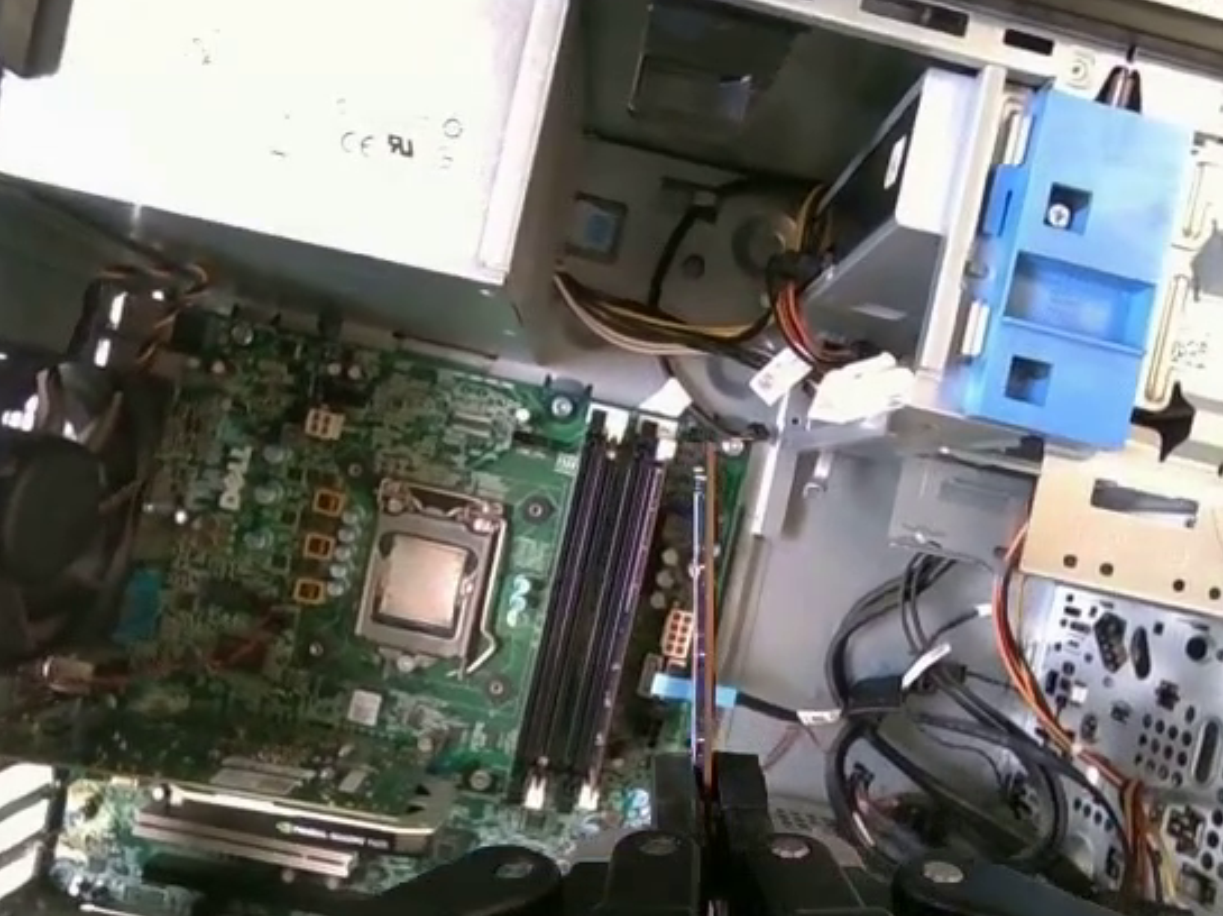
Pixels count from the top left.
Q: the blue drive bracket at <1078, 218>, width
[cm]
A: Around 4 centimeters.
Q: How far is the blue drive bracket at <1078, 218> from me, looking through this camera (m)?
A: Around 0.22 meters.
